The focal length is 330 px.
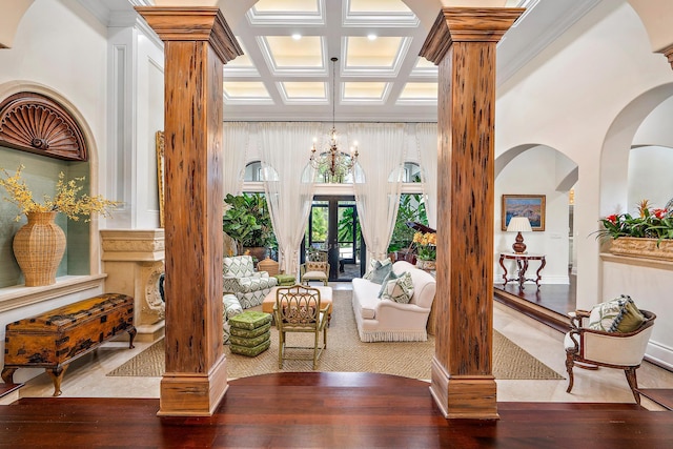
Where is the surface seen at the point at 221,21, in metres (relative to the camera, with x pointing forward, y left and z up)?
(1.74, 0.61, 1.08)

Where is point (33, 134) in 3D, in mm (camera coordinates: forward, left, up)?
(3197, 2969, 885)

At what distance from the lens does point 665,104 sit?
5.20 m

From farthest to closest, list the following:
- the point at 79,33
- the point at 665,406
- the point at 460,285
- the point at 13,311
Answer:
the point at 79,33, the point at 13,311, the point at 665,406, the point at 460,285

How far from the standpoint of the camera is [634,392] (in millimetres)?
2686

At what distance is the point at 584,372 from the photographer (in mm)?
3416

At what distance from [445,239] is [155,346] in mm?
3952

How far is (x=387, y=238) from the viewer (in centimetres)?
748

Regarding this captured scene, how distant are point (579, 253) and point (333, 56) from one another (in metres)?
4.32

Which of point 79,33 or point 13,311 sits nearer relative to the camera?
point 13,311

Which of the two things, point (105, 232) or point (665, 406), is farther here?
point (105, 232)

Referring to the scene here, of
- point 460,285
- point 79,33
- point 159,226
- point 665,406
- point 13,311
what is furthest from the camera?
point 159,226

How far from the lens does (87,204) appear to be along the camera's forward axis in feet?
11.6

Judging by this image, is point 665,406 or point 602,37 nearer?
point 665,406

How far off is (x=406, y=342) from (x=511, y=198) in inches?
167

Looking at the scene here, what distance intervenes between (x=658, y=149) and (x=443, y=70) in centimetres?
766

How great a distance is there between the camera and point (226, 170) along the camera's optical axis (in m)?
7.54

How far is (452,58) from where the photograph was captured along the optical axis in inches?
66.4

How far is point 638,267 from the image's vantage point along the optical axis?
11.5 feet

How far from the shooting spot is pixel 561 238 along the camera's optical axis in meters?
6.93

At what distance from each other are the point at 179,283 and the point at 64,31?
11.9 feet

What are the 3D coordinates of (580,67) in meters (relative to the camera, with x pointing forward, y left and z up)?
(4.11, -3.08, 1.97)

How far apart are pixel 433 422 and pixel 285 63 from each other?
527 centimetres
